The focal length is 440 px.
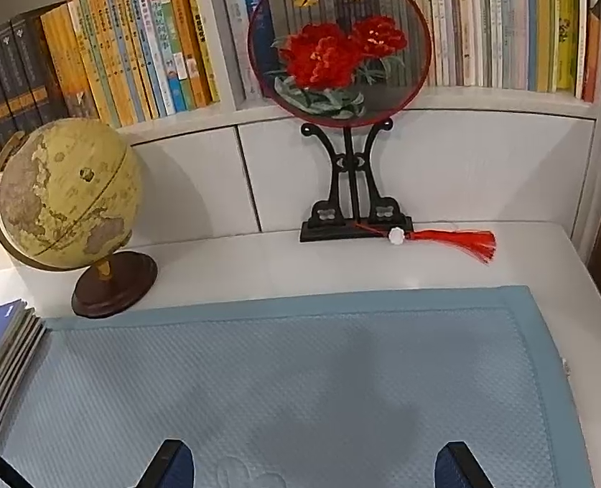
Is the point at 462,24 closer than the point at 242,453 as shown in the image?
No

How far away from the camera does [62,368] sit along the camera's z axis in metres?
0.472

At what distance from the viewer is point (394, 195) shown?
0.596m

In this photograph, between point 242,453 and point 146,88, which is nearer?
point 242,453

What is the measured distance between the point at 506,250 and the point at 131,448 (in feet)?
1.666

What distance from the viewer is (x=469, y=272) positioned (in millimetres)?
519

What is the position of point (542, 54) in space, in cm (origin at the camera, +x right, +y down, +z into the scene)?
(31.7, -27.4, 49.7)

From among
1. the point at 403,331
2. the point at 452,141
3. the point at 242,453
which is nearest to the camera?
the point at 242,453

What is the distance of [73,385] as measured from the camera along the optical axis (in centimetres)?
44.7

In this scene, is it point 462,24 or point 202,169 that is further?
point 202,169

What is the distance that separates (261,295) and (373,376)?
19.0 cm

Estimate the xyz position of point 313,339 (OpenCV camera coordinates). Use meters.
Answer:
(0.014, 0.099, 0.455)

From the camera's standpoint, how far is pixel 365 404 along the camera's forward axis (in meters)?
0.378

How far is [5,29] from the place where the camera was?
48.9cm

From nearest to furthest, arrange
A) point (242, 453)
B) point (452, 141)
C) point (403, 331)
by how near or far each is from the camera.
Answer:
point (242, 453) < point (403, 331) < point (452, 141)

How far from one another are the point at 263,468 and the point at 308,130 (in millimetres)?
390

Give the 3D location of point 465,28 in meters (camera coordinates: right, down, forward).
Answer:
(0.206, -0.290, 0.499)

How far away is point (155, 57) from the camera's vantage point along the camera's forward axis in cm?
55.6

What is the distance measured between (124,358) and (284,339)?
0.621 ft

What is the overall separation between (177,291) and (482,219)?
43.7 centimetres

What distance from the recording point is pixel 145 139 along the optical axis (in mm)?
584

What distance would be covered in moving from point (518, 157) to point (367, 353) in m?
0.344

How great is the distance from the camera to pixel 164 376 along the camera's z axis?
44.1 centimetres
